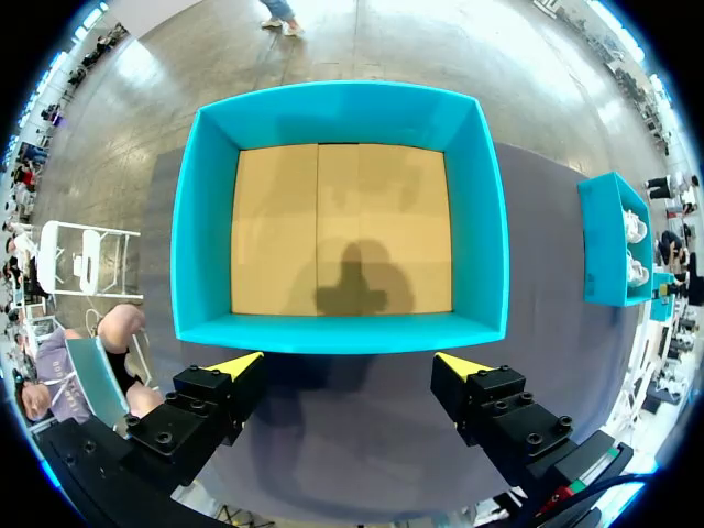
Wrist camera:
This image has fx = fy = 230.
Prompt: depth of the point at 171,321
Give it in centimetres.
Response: 34.9 centimetres or so.

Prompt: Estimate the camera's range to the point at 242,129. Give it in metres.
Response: About 0.281 metres.

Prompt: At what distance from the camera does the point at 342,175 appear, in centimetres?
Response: About 34.4 centimetres.

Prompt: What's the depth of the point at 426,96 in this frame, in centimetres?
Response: The point at 426,96 sits about 21.9 centimetres away.

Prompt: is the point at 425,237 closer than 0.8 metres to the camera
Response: yep

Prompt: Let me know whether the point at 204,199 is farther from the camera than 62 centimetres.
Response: nope

